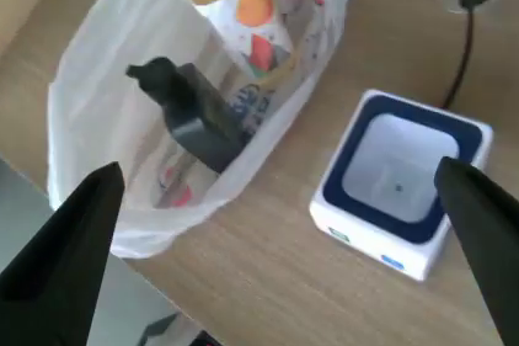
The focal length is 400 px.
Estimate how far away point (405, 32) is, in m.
0.393
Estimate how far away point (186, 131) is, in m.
0.334
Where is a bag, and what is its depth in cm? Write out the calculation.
Location: (143, 24)
Edges: (88, 14), (276, 144)
Span in pixels = √((276 − 88)² + (144 − 14)²) = 229 px
Real span ≈ 19.7 cm
Distance from the camera = focal length × real span / span in pixels = 400 × 19.7 / 229 = 34.4 cm
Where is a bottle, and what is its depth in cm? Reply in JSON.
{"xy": [201, 121], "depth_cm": 32.7}
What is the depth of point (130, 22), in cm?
36.1
